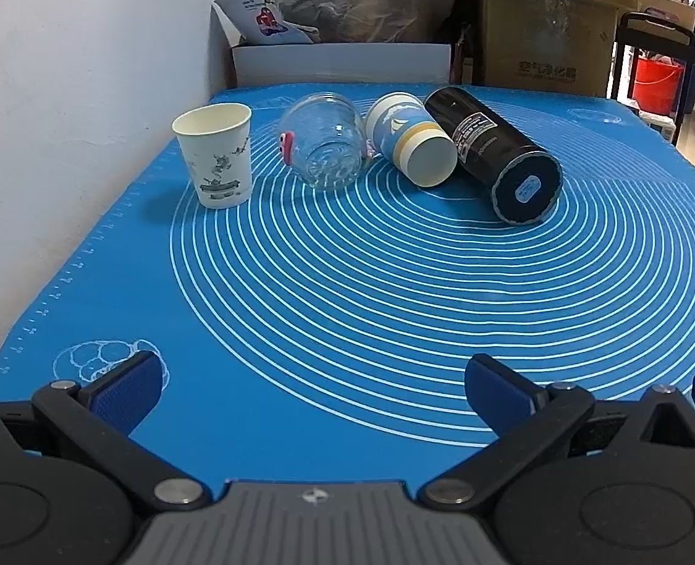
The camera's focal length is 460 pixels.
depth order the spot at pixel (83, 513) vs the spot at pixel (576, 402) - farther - the spot at pixel (576, 402)
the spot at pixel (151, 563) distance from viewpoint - 4.6 centimeters
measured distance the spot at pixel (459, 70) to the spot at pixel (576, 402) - 71.2 centimeters
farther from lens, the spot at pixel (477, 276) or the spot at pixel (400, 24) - the spot at pixel (400, 24)
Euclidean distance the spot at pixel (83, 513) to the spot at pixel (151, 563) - 1.4 centimeters
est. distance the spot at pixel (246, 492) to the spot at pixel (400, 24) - 76.0 centimeters
